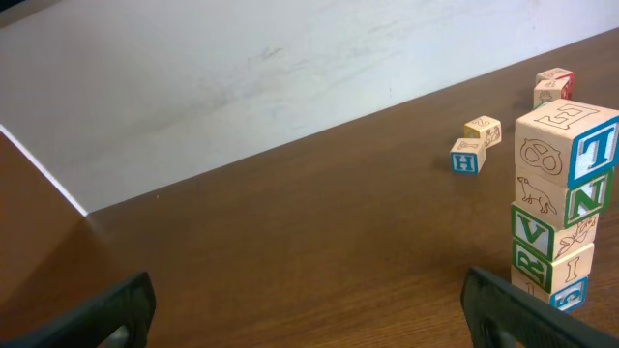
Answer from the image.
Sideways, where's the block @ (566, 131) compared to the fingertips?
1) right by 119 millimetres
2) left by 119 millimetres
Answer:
1) right by 119 millimetres
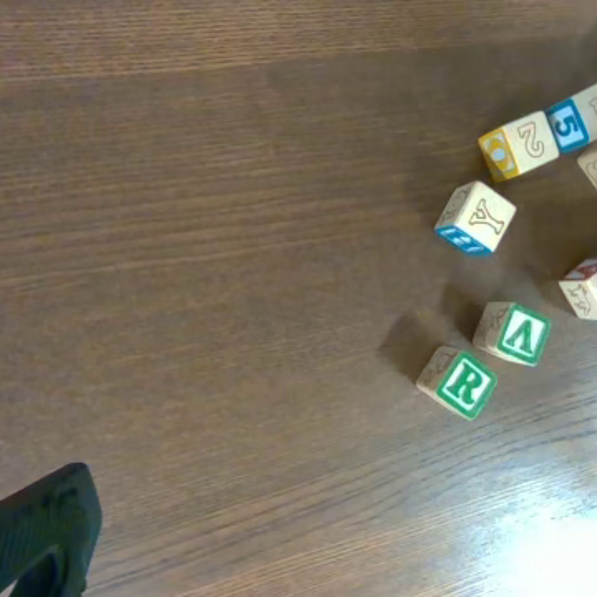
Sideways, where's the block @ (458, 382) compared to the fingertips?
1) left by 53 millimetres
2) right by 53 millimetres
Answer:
2) right by 53 millimetres
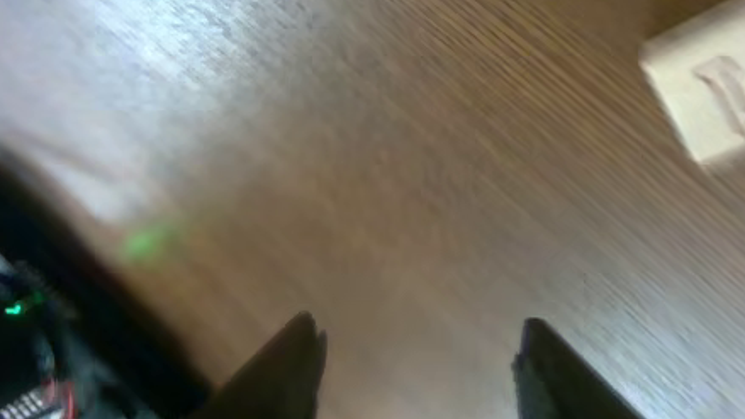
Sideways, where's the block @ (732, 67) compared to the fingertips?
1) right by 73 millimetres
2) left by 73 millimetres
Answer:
1) right by 73 millimetres
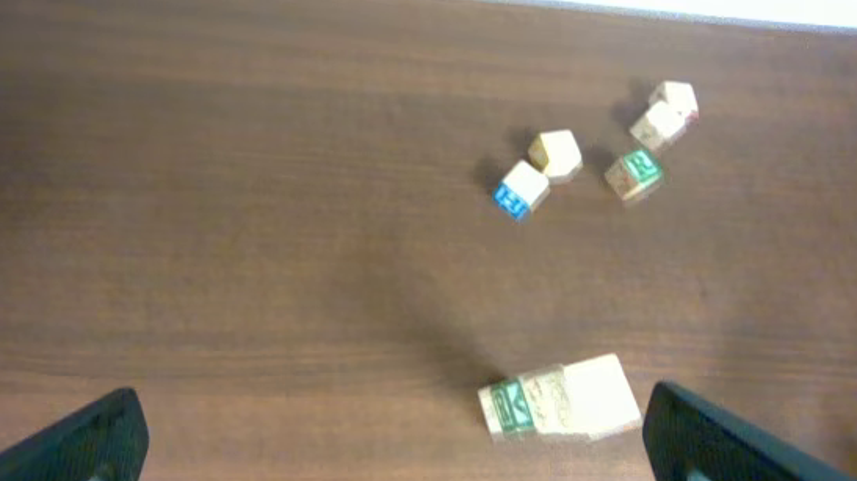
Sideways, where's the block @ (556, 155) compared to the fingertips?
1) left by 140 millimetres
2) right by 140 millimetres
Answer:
2) right by 140 millimetres
